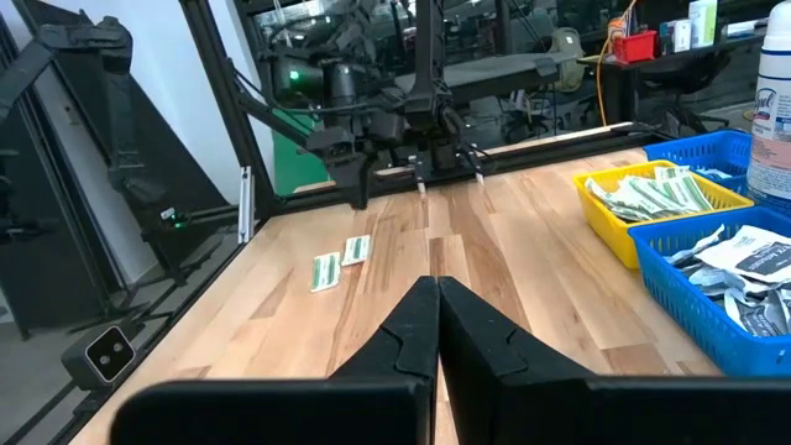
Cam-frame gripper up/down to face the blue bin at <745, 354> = down
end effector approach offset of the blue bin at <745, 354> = 0.093 metres
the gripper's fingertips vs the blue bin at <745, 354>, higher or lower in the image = higher
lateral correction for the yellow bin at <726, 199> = right
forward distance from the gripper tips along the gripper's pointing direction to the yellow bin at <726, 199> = 0.260 metres
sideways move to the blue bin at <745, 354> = right: 0.188 metres
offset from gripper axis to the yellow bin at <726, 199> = right: 0.291 metres, down: 0.054 metres
